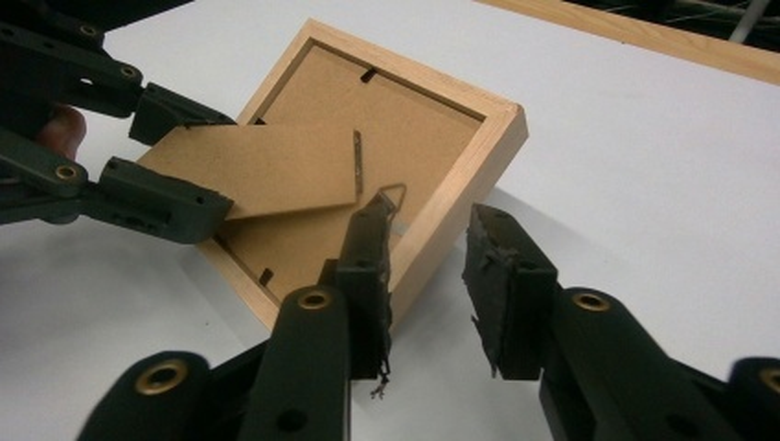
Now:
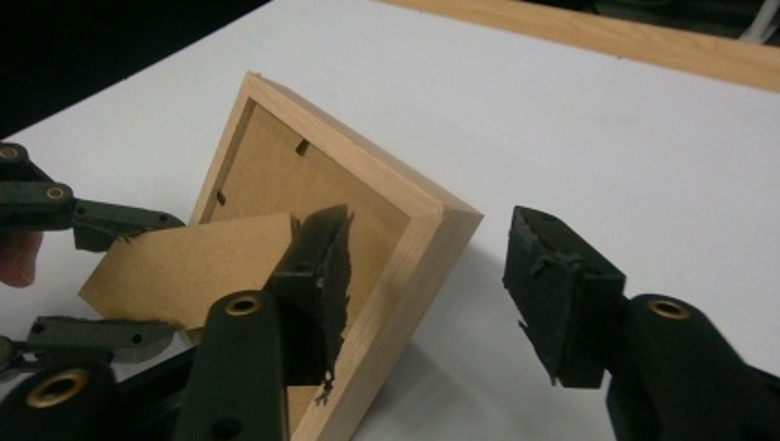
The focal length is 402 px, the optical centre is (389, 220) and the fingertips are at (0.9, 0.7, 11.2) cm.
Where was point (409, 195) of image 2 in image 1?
[484, 99]
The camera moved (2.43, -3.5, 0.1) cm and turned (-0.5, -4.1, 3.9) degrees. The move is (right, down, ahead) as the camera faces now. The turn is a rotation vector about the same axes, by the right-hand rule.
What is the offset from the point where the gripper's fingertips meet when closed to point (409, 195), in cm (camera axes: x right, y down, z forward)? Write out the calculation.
Same point in image 1: (484, 99)
Lens distortion: small
Corrected for the turn = (484, 99) rotated by (0.5, 4.1, -3.9) degrees = (506, 85)
Parallax in y = 85 - 195 = -110 px
Pixels from centre = 85 - 220 = -135 px
Depth = (focal length · move down - pixels from centre · move ahead) / parallax = (402 · (-3.5) - (-135) · 0.1) / (-110) = (-1407 - (-13.5)) / (-110) = -1393.5 / (-110) = 12.7 cm
Right of the camera = (x - centre x) · depth / focal length = (409 - 389) · 12.7 / 402 = 0.6 cm
Down from the camera = (y - centre y) · depth / focal length = (195 - 220) · 12.7 / 402 = -0.8 cm
From the fingertips = (right, down, depth) - fingertips = (0.6, -0.8, 12.7) - (0.9, 0.7, 11.2) = (-0.3, -1.5, 1.5) cm
If I closed now, would that point be between the fingertips? no
